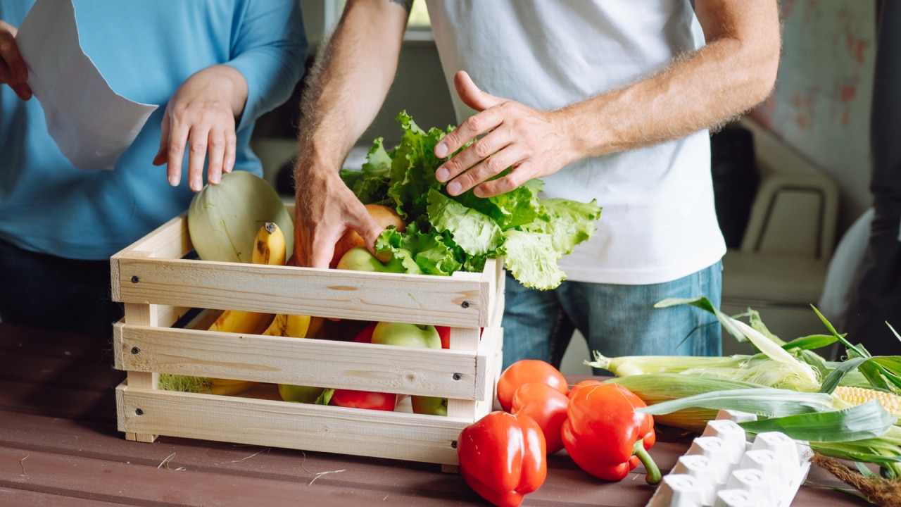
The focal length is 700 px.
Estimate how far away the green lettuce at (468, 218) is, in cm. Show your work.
Endpoints: (342, 170), (560, 284)
Physical size ≈ 33.6 cm
Size in the image = sqrt((560 - 342)^2 + (284 - 170)^2) = 246 px
Distance from the camera = focal length * physical size / size in the image = 700 * 33.6 / 246 = 95.6 cm
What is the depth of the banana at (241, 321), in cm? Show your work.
Endpoints: (208, 329), (274, 315)
Physical size ≈ 9.6 cm
Size in the image = sqrt((274 - 208)^2 + (329 - 315)^2) = 67 px
Distance from the camera = focal length * physical size / size in the image = 700 * 9.6 / 67 = 100.3 cm
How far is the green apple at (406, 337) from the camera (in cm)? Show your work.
Endpoints: (372, 333), (440, 338)
Physical size ≈ 8.8 cm
Size in the image = sqrt((440 - 372)^2 + (338 - 333)^2) = 68 px
Distance from the camera = focal length * physical size / size in the image = 700 * 8.8 / 68 = 90.6 cm
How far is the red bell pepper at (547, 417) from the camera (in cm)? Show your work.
Endpoints: (547, 384), (547, 454)
Physical size ≈ 9.3 cm
Size in the image = 454 - 384 = 70 px
Distance from the camera = focal length * physical size / size in the image = 700 * 9.3 / 70 = 93.0 cm
